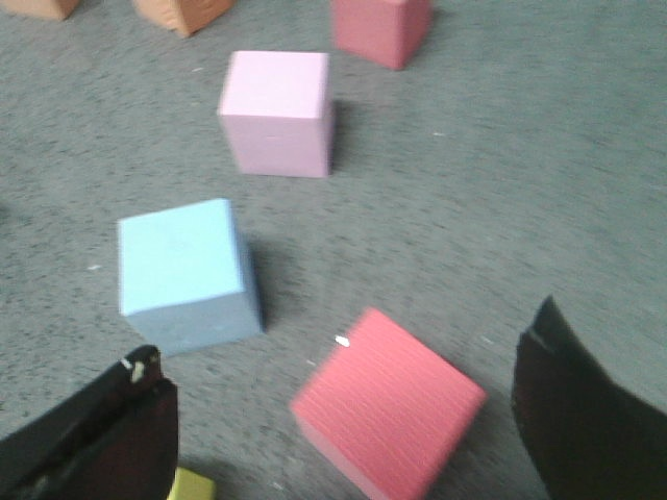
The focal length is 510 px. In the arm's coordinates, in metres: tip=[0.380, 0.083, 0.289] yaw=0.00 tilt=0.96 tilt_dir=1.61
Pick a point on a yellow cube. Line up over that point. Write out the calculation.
Yellow cube: at (195, 483)
Where the gripper would land: (359, 472)
Offset right in the image ≈ -0.074 m
Offset up in the image ≈ 0.001 m
Image right, in the arm's axes = (cos(yaw), sin(yaw)) = (cos(0.00), sin(0.00)) = (1.000, 0.000)
Image up, in the arm's axes = (-sin(yaw), cos(yaw)) = (0.000, 1.000)
Move = offset right × image right + offset up × image up = -0.074 × (1.000, 0.000) + 0.001 × (0.000, 1.000) = (-0.074, 0.001) m
Goal = tip + move = (0.380, 0.083) + (-0.074, 0.001) = (0.306, 0.084) m
Length of the move = √((-0.074)² + 0.001²) = 0.074 m
Lined up before moving (within 0.02 m)? 0.074 ≥ 0.02, so no
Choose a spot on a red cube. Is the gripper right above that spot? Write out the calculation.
Red cube: at (383, 31)
Where the gripper would land: (359, 472)
Offset right in the image ≈ 0.031 m
Offset up in the image ≈ 0.317 m
Image right, in the arm's axes = (cos(yaw), sin(yaw)) = (cos(0.00), sin(0.00)) = (1.000, 0.000)
Image up, in the arm's axes = (-sin(yaw), cos(yaw)) = (0.000, 1.000)
Move = offset right × image right + offset up × image up = 0.031 × (1.000, 0.000) + 0.317 × (0.000, 1.000) = (0.031, 0.317) m
Goal = tip + move = (0.380, 0.083) + (0.031, 0.317) = (0.411, 0.400) m
Length of the move = √(0.031² + 0.317²) = 0.319 m
Lined up (within 0.02 m)? 0.319 ≥ 0.02, so no
